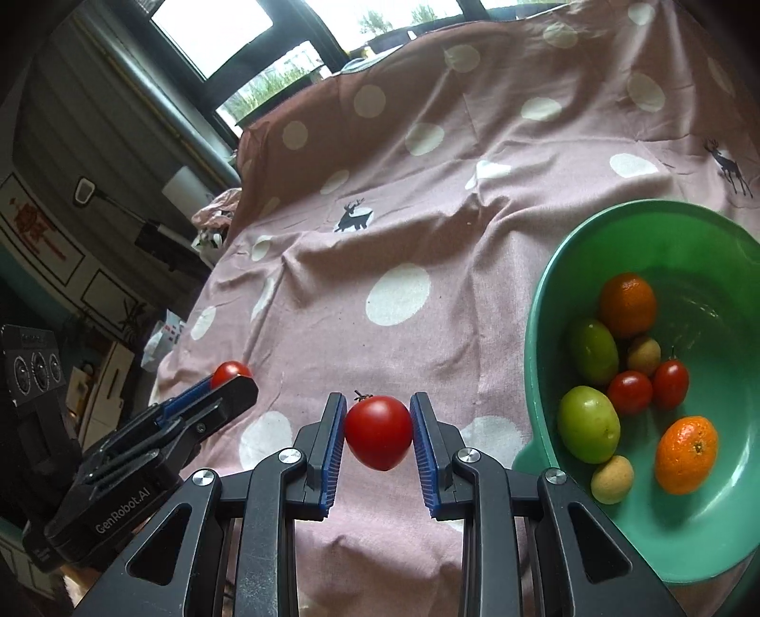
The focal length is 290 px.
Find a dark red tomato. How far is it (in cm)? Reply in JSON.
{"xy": [378, 425], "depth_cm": 10.3}
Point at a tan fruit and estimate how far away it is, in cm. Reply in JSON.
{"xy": [603, 491], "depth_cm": 10.1}
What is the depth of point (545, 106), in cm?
30.0
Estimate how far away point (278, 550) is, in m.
0.05
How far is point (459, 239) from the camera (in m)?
0.26
